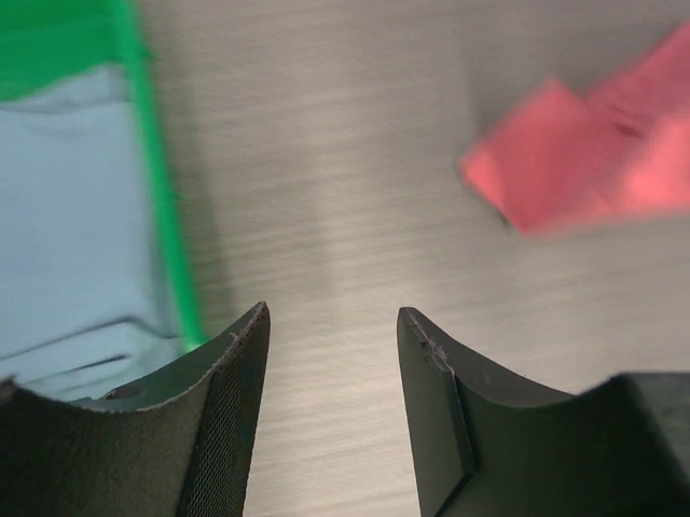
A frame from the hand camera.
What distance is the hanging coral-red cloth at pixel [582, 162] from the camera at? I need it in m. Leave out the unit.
0.362
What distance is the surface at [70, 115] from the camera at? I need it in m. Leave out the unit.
0.348
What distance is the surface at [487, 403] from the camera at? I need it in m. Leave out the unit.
0.062
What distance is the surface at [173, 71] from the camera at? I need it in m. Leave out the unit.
0.372
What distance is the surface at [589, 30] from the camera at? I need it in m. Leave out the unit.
0.388
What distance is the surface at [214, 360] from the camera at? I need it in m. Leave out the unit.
0.095
